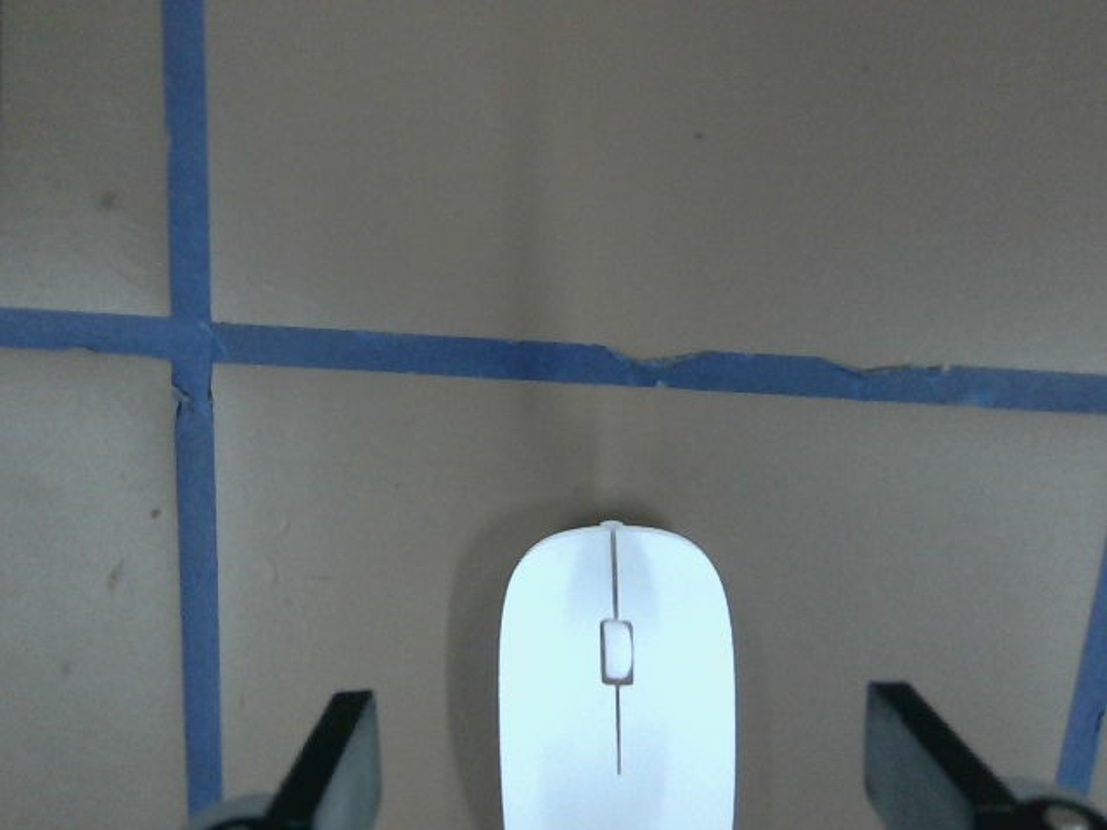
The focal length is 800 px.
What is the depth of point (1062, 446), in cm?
20.0
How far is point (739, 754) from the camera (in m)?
0.218
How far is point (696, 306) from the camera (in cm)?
19.5
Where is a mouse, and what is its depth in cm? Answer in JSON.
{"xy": [616, 644], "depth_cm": 18.8}
